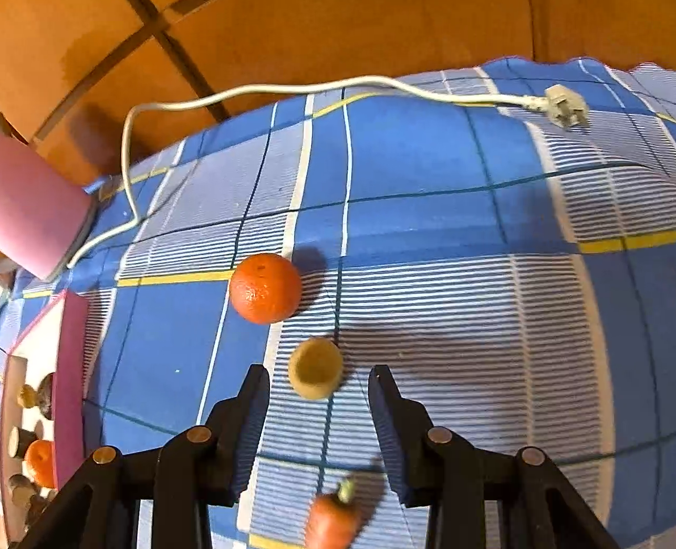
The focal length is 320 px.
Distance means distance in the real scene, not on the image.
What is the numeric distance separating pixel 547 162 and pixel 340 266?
14.3 centimetres

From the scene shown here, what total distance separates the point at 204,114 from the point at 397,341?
36.1 centimetres

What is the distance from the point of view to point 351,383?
0.149 m

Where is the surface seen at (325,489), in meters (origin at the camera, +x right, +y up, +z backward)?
(-0.004, -0.098, -0.124)

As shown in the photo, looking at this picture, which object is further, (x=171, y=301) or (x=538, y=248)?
(x=171, y=301)

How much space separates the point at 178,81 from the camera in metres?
0.301

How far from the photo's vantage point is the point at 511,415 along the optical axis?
0.117m

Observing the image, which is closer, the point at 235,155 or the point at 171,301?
the point at 171,301

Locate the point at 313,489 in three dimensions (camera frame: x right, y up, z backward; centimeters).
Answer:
(-1.0, -9.9, -12.5)

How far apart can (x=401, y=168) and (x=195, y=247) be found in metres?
0.163

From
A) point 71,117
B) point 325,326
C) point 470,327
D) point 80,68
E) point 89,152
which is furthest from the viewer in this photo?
point 89,152

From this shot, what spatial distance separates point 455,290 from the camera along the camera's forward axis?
0.156 meters

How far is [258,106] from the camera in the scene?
33.1 centimetres

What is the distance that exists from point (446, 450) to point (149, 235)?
11.60 inches

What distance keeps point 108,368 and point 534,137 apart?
344mm

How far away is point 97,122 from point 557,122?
1.772ft

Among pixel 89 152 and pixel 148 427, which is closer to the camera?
pixel 148 427

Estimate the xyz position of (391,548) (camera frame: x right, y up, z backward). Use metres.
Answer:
(0.025, -0.117, -0.100)

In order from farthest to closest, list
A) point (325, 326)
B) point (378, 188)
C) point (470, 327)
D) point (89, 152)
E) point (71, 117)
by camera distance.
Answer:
point (89, 152)
point (71, 117)
point (378, 188)
point (325, 326)
point (470, 327)

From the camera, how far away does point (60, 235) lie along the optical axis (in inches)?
11.60

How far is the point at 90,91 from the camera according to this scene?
0.941 feet

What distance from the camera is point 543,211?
0.159m

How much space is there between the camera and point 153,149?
0.384 meters
